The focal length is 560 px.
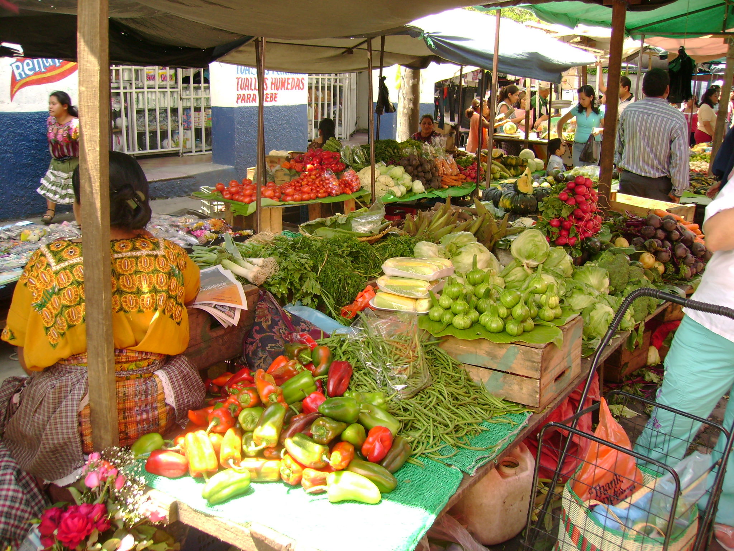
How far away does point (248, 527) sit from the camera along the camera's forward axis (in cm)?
207

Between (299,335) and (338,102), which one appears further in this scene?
(338,102)

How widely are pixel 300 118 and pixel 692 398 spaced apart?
34.6 ft

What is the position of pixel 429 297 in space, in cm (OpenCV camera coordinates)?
(37, 13, 332)

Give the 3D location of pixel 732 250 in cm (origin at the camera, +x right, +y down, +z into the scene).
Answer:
(173, -12, 264)

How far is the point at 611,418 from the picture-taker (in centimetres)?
249

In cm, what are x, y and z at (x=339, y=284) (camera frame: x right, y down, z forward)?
(-19, 6, 384)

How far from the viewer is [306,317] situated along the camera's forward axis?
11.7 ft

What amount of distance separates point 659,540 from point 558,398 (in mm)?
1063

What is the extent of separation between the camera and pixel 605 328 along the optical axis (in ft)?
12.0

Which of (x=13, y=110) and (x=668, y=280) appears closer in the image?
(x=668, y=280)

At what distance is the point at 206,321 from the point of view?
3084 millimetres

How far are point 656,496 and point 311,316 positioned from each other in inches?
83.9

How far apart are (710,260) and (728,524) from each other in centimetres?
139

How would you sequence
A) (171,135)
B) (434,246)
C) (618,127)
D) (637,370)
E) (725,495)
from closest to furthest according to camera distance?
(725,495) < (434,246) < (637,370) < (618,127) < (171,135)

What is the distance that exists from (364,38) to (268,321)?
221 inches

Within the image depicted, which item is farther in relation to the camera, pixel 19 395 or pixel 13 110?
pixel 13 110

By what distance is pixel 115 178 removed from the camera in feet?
7.70

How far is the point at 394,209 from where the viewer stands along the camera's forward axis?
26.4ft

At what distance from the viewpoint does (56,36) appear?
486 cm

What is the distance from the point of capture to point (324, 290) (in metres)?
3.79

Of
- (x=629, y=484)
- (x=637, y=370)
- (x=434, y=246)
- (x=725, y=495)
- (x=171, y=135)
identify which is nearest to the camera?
(x=629, y=484)

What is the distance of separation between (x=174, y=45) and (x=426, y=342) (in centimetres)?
455
